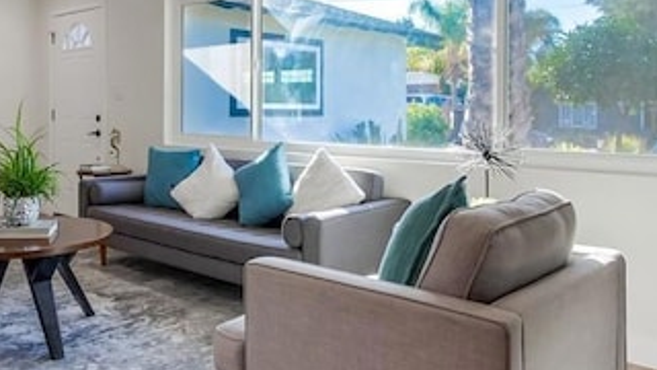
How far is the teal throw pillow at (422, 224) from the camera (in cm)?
177.6
